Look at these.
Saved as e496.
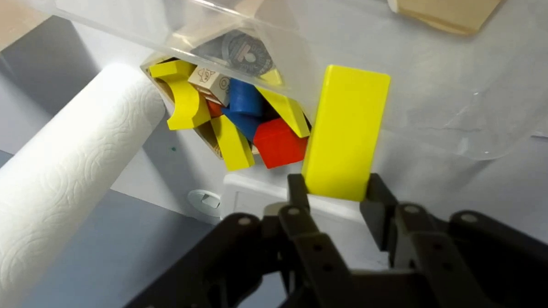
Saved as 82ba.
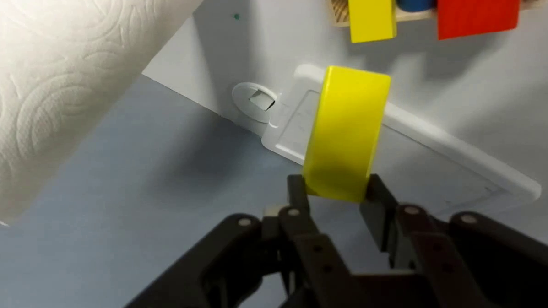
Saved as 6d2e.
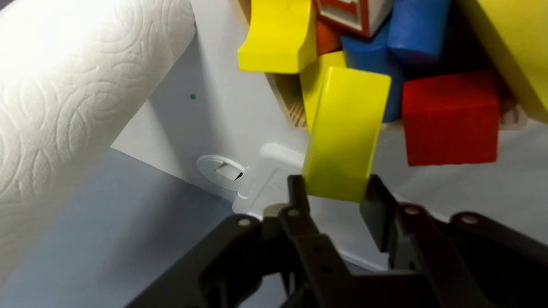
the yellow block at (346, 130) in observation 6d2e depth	15.6cm
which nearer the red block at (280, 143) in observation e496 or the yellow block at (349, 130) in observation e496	the yellow block
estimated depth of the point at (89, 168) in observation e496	33.4cm
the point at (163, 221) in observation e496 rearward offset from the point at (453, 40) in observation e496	37.6cm
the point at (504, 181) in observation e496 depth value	37.1cm
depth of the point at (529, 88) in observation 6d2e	12.7cm
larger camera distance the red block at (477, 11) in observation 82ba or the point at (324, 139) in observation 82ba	the red block at (477, 11) in observation 82ba
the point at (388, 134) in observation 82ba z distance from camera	41.7cm
